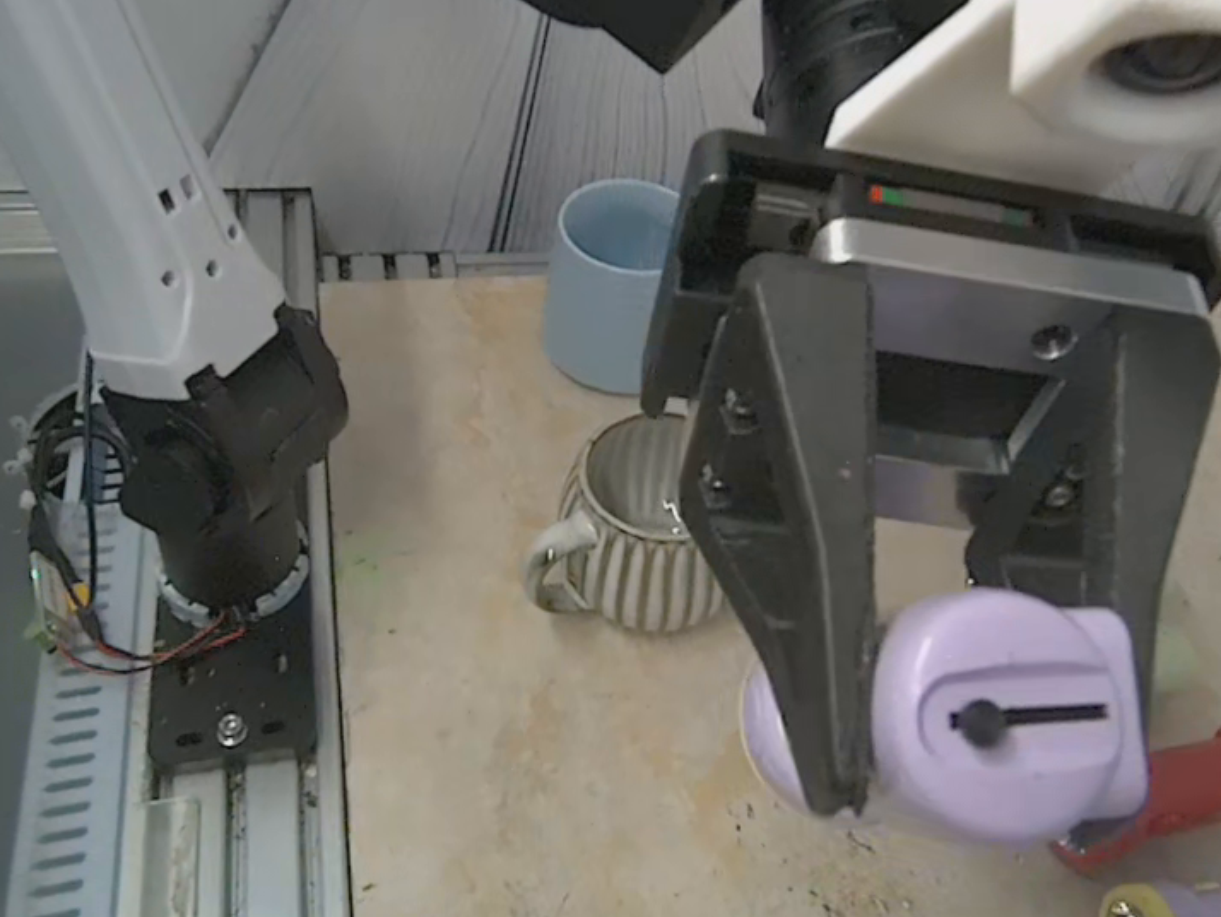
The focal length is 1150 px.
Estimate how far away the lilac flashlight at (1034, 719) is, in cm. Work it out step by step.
Physical span ≈ 3.8 cm
Opposite edges: (874, 714), (1139, 723)
Span in the image = √((1139 - 874)² + (723 - 714)²) = 265 px
Distance from the camera = focal length × physical span / span in the image = 1150 × 3.8 / 265 = 16.5 cm
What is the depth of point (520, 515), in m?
0.61
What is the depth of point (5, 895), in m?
0.45
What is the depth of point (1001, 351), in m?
0.21
